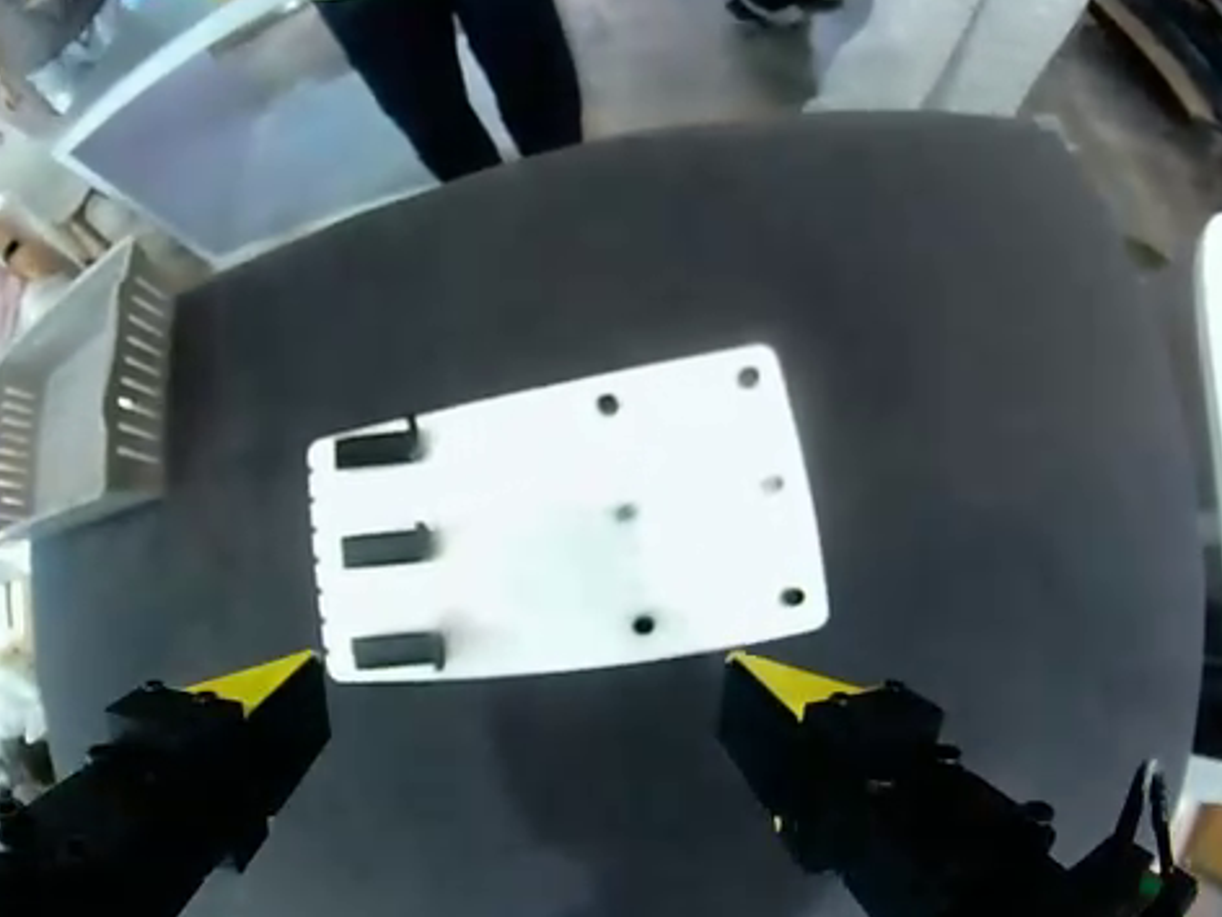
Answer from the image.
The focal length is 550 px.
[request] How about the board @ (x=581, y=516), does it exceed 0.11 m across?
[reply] Yes.
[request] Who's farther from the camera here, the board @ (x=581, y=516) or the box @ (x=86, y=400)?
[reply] box
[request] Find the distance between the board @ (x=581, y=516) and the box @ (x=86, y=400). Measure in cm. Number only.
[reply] 55.7
